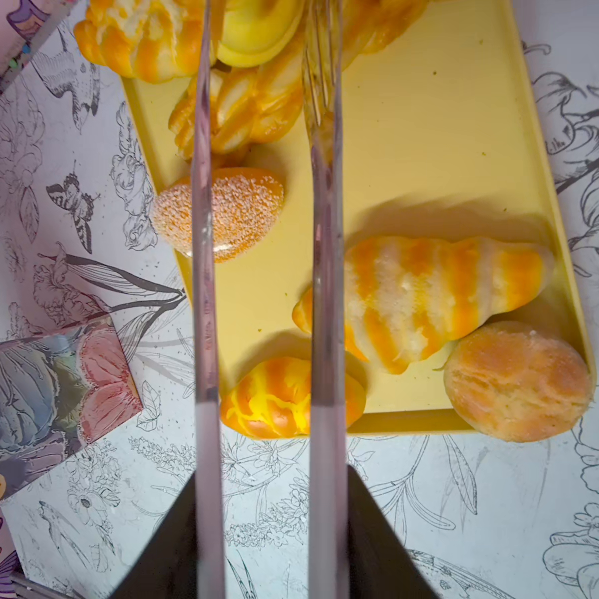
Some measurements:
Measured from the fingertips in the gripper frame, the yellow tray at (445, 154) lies 10.1 cm right, 6.7 cm up and 15.6 cm forward.
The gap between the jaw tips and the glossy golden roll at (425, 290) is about 13.3 cm.
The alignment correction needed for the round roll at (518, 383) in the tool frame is 12.7 cm right and 3.1 cm down.
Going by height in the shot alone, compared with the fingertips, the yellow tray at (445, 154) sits higher.
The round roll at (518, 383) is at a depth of 17.7 cm.
